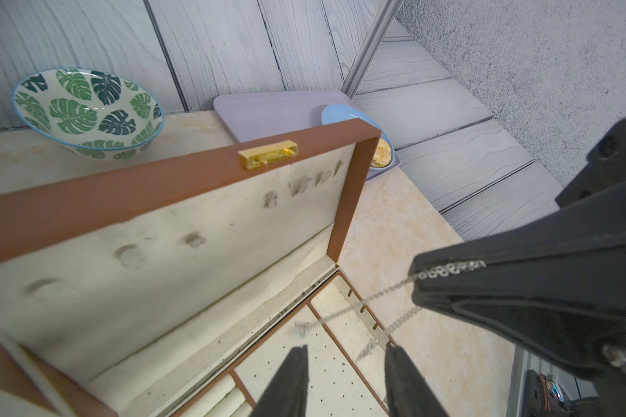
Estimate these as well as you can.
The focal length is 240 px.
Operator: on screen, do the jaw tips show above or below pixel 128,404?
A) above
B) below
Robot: A)
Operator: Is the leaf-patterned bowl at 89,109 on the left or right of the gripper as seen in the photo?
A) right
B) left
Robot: B)
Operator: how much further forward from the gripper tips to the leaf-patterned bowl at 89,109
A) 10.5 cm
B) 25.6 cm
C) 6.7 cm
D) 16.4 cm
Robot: B)
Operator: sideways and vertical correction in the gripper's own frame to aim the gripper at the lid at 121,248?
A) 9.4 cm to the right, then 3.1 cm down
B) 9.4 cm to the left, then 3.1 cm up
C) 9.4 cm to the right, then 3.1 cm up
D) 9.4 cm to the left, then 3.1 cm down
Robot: B)
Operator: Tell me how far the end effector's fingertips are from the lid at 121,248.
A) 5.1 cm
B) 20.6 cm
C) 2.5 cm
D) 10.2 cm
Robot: D)
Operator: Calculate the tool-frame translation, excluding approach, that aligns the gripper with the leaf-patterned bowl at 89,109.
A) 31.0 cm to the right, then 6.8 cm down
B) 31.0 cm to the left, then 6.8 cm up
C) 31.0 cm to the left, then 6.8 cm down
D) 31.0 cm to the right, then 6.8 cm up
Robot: B)
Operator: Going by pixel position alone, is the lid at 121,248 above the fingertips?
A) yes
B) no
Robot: A)
